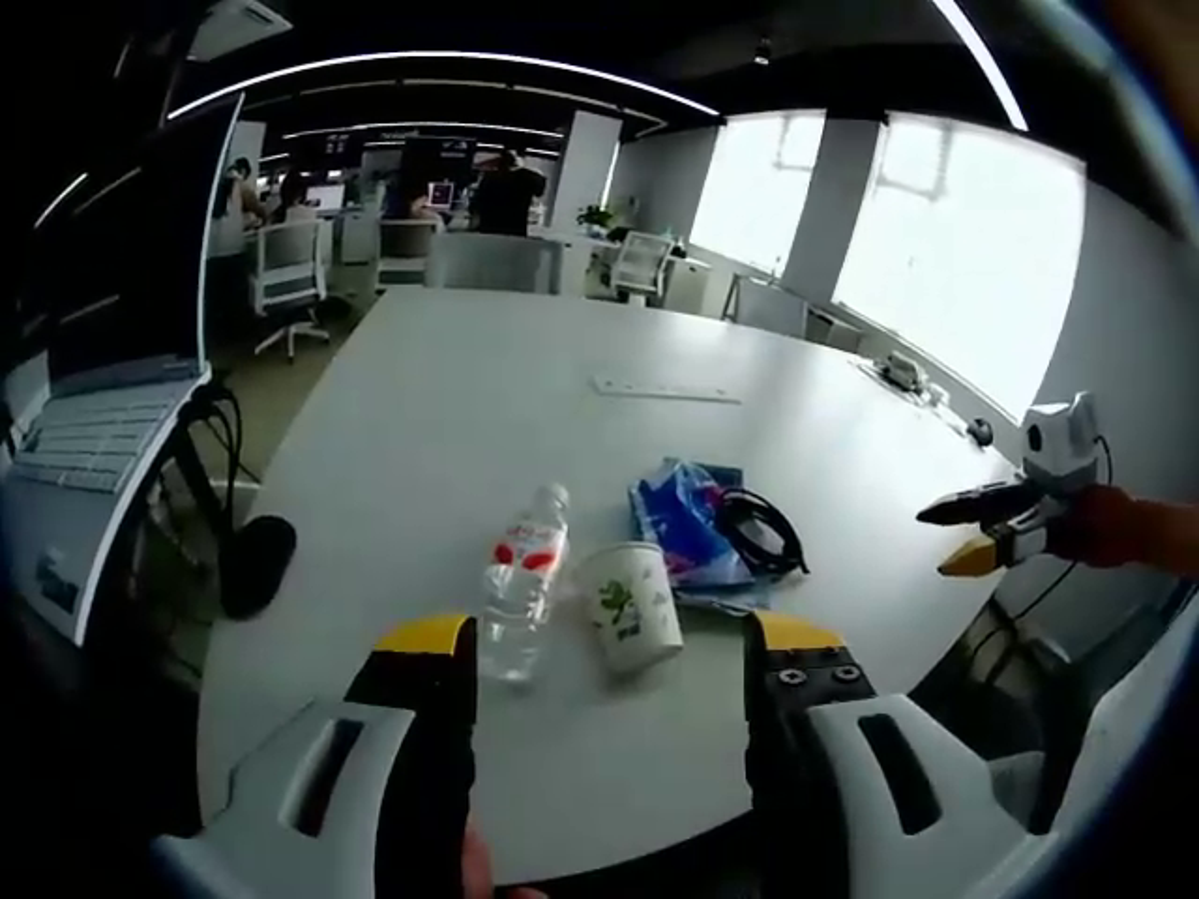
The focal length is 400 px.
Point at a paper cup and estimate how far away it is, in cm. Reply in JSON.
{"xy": [634, 605], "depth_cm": 24.6}
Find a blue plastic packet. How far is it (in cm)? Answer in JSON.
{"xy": [679, 523], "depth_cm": 35.4}
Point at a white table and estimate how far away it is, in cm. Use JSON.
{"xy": [469, 394], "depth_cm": 52.9}
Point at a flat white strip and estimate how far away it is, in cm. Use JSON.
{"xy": [667, 390], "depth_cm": 68.0}
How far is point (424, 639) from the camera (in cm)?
8.6
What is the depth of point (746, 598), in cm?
32.3
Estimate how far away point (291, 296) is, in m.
1.68
